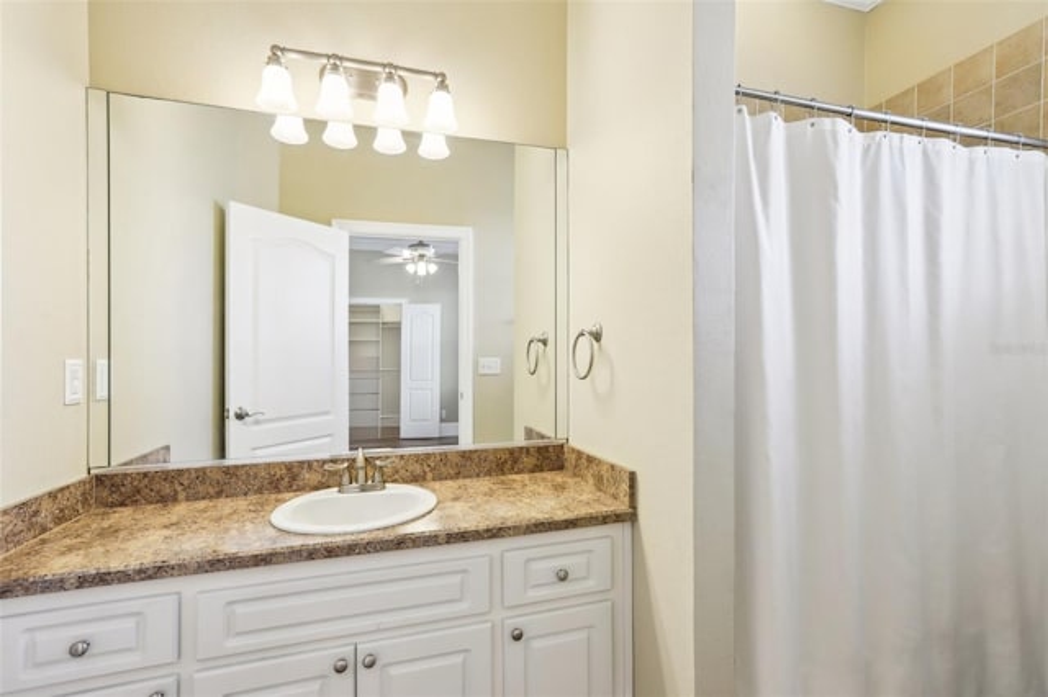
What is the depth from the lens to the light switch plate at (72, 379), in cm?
134.8
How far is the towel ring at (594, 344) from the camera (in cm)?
168.3
